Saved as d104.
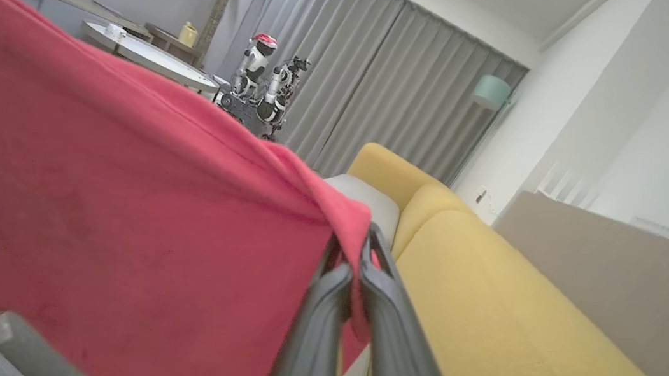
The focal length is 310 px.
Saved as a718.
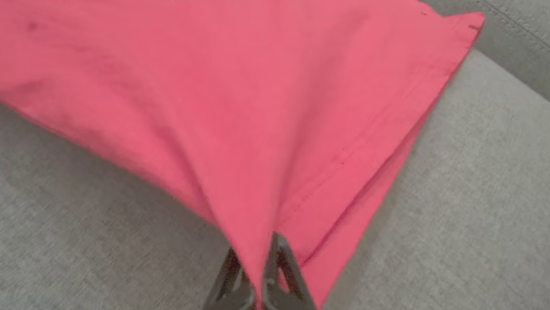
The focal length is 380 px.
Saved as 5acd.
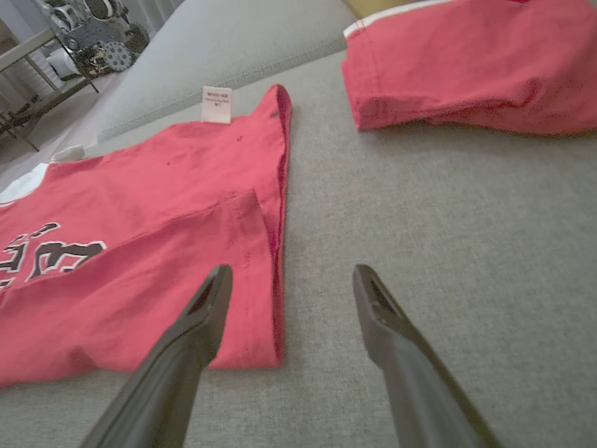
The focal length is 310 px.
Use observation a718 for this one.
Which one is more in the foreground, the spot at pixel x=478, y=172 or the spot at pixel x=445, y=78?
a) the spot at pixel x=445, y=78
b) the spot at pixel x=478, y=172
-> b)
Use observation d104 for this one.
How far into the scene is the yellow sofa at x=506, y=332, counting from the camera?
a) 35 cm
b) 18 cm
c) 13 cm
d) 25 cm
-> a)
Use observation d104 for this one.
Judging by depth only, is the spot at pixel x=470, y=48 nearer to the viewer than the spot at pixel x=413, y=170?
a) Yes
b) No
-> b)
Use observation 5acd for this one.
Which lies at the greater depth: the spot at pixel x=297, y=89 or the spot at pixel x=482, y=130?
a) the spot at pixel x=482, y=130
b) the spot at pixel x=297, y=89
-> b)
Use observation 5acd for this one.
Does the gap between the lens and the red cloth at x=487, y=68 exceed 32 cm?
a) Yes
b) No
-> b)
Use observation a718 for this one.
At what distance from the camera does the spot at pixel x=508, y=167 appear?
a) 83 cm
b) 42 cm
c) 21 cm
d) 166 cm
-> c)
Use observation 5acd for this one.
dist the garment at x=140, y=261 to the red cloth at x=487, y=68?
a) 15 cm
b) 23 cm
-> b)
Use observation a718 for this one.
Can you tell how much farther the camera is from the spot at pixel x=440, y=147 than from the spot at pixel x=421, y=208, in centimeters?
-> 3 cm
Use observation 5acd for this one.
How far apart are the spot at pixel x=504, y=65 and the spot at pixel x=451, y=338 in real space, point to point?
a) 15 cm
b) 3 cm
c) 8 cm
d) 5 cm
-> a)
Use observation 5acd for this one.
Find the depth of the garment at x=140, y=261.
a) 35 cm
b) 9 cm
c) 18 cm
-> c)
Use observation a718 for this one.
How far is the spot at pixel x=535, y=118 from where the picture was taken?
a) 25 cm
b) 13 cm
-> a)
